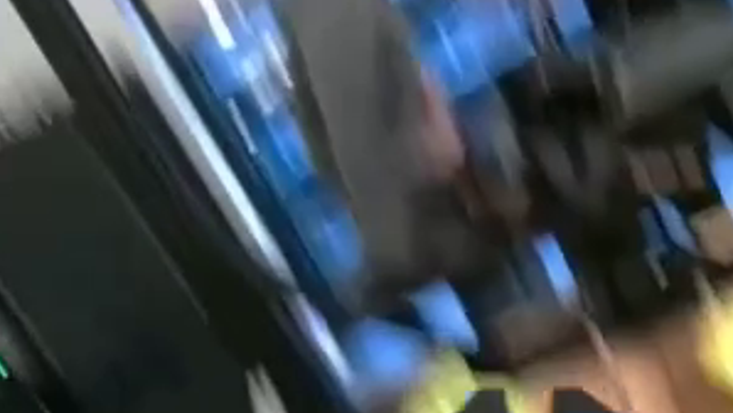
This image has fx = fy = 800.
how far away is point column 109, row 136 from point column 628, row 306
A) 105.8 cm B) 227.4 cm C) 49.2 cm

C

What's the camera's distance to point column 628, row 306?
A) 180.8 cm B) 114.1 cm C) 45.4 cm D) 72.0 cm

D

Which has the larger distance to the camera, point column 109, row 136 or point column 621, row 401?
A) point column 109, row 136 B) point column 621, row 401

A

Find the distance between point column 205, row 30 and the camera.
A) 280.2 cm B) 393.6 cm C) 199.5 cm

A

